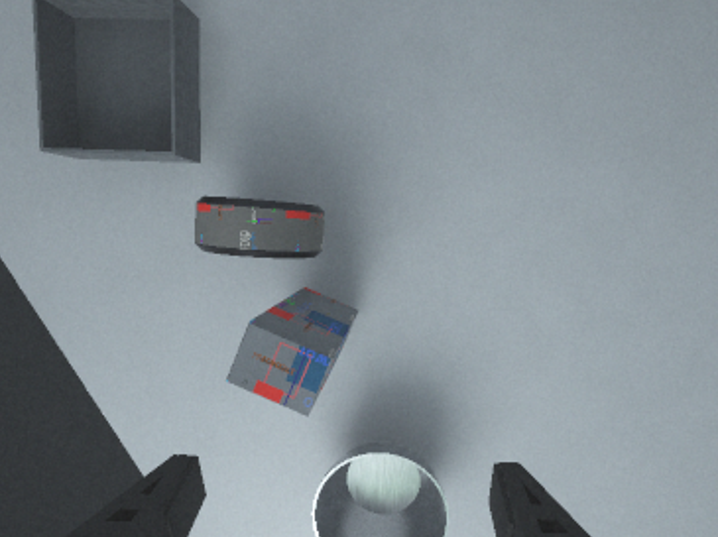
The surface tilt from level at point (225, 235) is 13 degrees.
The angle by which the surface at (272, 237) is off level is 27 degrees.
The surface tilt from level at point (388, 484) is 0 degrees.
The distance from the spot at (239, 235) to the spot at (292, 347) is 8.3 centimeters.
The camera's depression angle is 82 degrees.
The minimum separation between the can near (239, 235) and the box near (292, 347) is 2.8 centimeters.
